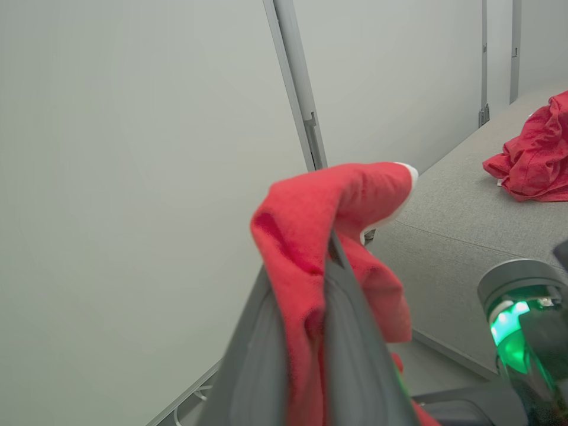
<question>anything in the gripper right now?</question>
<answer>Yes, it's holding a piece of red cloth.</answer>
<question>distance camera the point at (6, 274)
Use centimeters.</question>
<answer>43.3</answer>
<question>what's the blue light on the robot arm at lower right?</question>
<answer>That light is green, not blue.</answer>
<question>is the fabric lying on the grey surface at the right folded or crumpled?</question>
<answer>It's crumpled in a loose heap.</answer>
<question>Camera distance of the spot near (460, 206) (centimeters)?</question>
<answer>44.7</answer>
